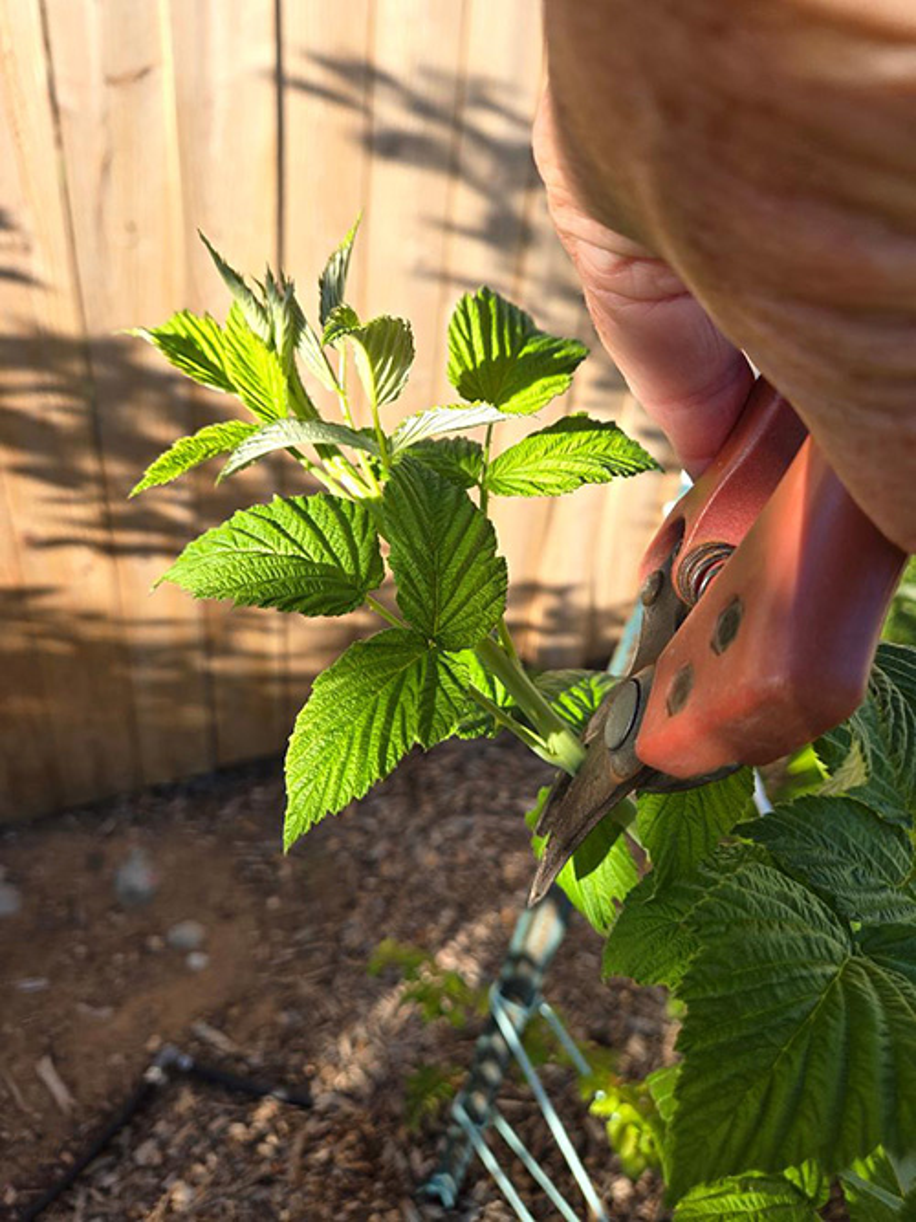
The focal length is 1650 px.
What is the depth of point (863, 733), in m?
0.465
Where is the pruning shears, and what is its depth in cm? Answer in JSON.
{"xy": [737, 629], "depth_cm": 37.1}
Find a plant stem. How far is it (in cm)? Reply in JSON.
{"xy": [534, 708], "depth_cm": 47.8}
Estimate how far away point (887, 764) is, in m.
0.475
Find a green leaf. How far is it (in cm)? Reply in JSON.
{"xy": [286, 557], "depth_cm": 45.2}
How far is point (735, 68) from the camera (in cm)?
27.0
